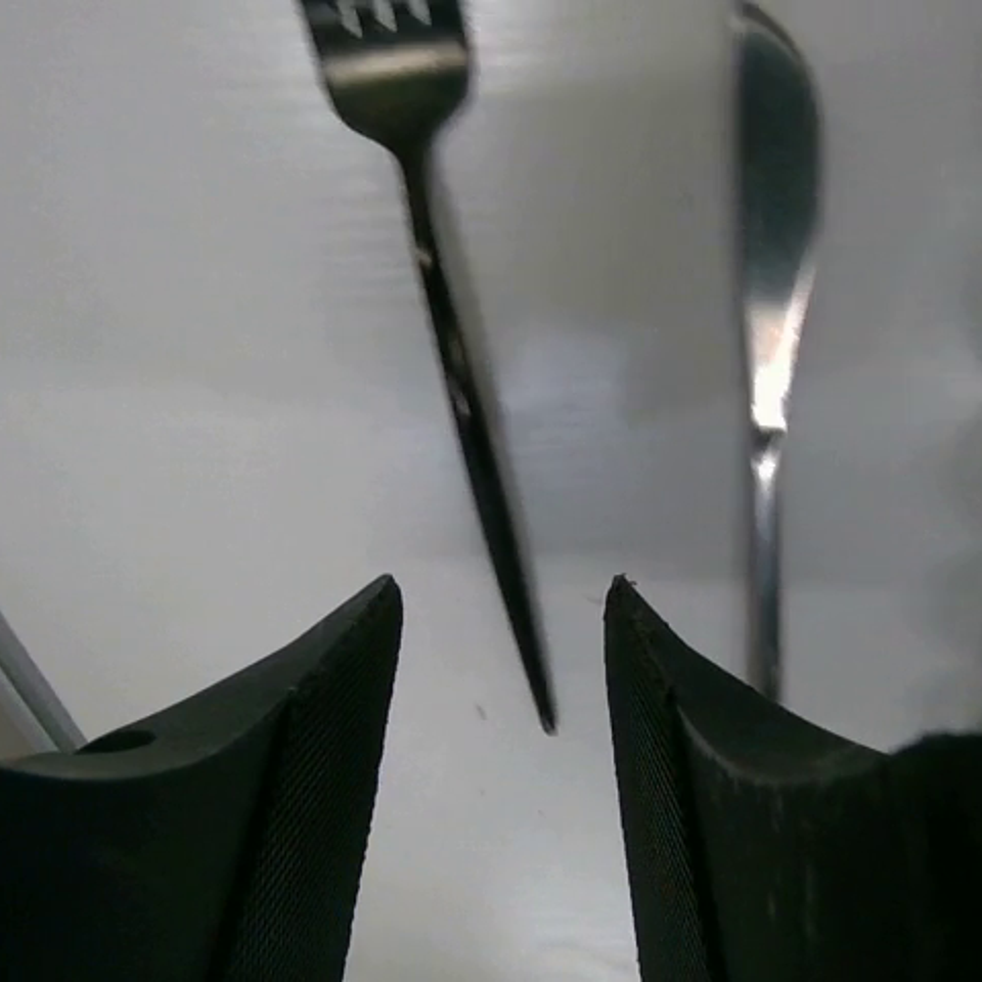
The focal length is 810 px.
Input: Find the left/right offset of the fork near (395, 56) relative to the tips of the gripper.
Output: Left: 1.7 cm.
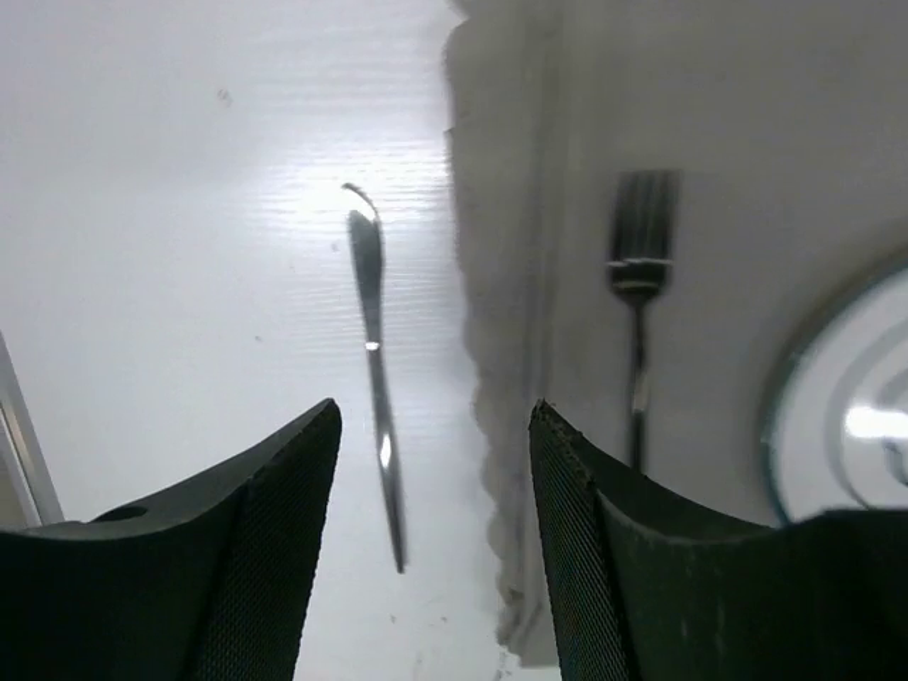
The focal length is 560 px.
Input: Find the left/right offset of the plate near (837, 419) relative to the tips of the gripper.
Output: Right: 18.5 cm.
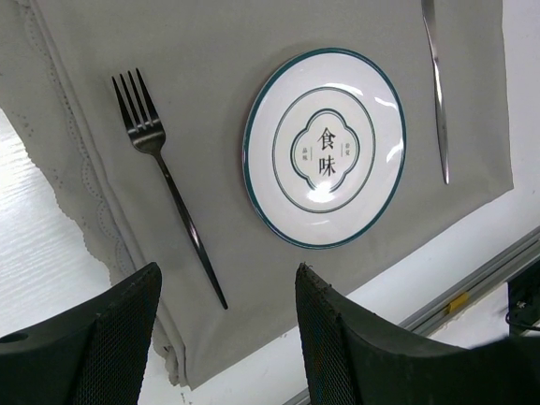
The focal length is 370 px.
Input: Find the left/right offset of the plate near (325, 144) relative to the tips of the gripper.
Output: Right: 8.4 cm.
